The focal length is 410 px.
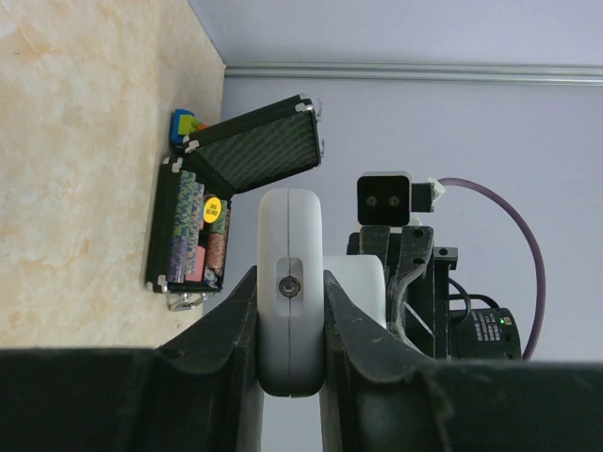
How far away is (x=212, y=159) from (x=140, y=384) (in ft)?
2.207

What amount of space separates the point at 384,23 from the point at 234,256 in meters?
0.567

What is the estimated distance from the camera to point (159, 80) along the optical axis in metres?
0.601

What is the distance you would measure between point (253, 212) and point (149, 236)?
0.346 meters

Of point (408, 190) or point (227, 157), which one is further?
point (227, 157)

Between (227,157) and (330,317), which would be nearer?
(330,317)

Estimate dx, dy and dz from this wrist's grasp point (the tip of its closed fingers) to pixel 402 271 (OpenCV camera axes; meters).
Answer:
(0.064, 0.008, 0.094)

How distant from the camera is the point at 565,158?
0.882 metres

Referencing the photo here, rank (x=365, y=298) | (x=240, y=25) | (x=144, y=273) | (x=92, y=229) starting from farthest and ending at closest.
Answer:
(x=240, y=25), (x=144, y=273), (x=92, y=229), (x=365, y=298)

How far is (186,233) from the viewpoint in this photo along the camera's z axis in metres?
0.626

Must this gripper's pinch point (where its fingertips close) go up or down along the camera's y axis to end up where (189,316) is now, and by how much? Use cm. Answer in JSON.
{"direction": "down", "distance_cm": 15.8}

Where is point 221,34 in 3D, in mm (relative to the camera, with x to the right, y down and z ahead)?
(-162, -389, 818)

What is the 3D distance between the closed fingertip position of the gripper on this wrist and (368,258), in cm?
6.2

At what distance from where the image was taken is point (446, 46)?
0.838 metres

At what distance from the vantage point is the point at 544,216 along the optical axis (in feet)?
2.861

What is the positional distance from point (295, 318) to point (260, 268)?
1.6 centimetres

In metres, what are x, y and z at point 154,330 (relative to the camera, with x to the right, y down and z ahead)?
(-0.233, 0.167, 0.638)

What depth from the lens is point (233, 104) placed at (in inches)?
37.23

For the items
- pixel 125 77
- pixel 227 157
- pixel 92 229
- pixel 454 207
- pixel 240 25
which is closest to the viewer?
pixel 92 229

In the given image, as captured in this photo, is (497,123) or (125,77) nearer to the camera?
(125,77)

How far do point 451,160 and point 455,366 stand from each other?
0.933 metres

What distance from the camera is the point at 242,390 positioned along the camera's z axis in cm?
8.1

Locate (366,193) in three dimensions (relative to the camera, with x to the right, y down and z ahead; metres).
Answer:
(0.053, -0.026, 0.334)

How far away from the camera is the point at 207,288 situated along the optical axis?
0.767 meters

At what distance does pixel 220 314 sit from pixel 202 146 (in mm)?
556

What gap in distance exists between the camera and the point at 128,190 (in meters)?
0.534

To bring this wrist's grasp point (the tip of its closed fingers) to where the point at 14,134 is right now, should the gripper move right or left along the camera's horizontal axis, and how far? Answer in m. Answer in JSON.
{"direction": "left", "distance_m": 0.242}
